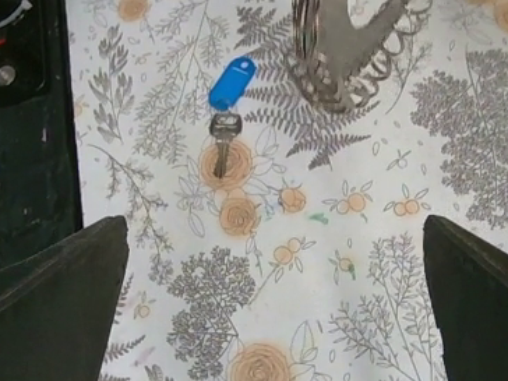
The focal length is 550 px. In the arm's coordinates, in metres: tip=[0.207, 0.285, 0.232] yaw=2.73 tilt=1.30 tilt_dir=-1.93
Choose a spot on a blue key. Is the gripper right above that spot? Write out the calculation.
Blue key: pixel (229, 87)
Where the gripper would land: (336, 328)
Error right in the image ≈ -0.073 m
Error up in the image ≈ 0.177 m
Image right, in the arm's axes = (cos(yaw), sin(yaw)) = (cos(2.73), sin(2.73)) = (-0.916, 0.400)
Image up, in the arm's axes = (-sin(yaw), cos(yaw)) = (-0.400, -0.916)
Move = error right · image right + error up · image up = -0.073 · (-0.916, 0.400) + 0.177 · (-0.400, -0.916) = (-0.004, -0.191) m
Goal = tip + move = (0.207, 0.285) + (-0.004, -0.191) = (0.203, 0.094) m
Length of the move = √((-0.004)² + (-0.191)²) = 0.191 m
Lined up (within 0.02 m)? 0.191 ≥ 0.02, so no
